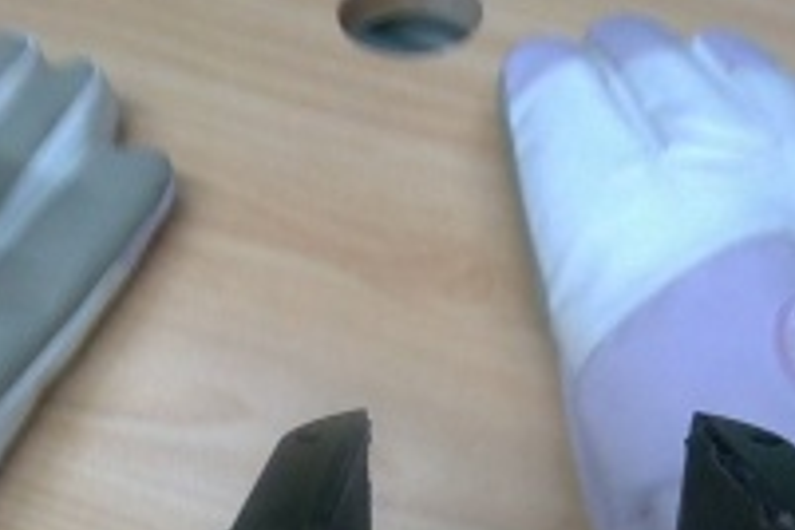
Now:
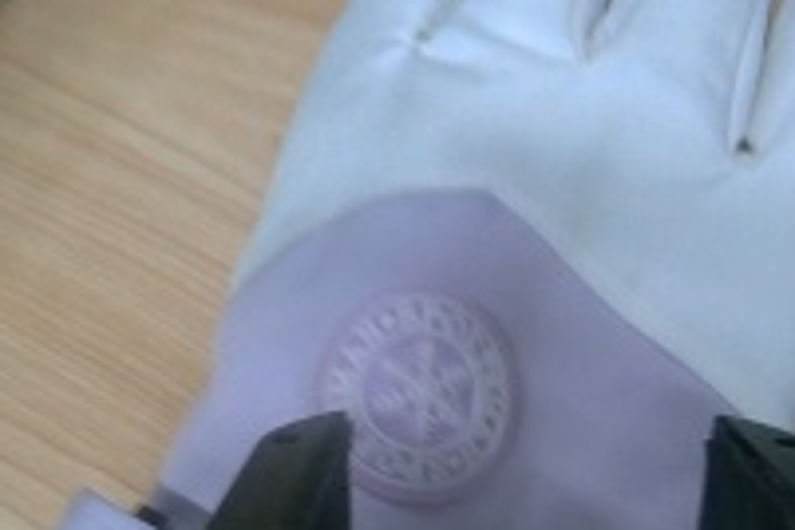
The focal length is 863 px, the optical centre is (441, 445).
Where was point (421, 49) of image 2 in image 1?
moved
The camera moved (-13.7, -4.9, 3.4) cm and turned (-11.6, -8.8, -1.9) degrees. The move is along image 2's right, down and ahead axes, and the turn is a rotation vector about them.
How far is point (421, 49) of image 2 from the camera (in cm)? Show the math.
Match in image 1: it moved, so can't triangulate
Estimated depth ≈ 13.3 cm
